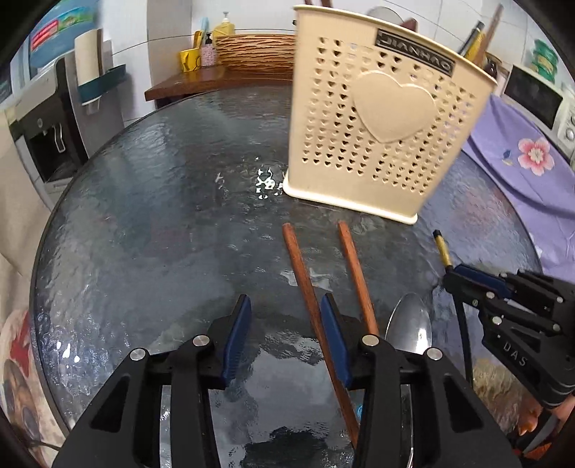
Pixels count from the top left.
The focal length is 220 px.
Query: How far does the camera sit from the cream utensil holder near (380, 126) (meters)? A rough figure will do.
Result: I'd estimate 0.12 m.
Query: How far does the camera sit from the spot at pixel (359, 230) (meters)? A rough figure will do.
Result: I'd estimate 0.18 m.
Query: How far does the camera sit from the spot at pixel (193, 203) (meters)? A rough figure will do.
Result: I'd estimate 0.18 m.
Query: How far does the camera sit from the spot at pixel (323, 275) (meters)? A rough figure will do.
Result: I'd estimate 0.15 m.
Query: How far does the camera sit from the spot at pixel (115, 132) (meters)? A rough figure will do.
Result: I'd estimate 0.56 m.
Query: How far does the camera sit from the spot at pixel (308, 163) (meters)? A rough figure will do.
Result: I'd estimate 0.17 m.
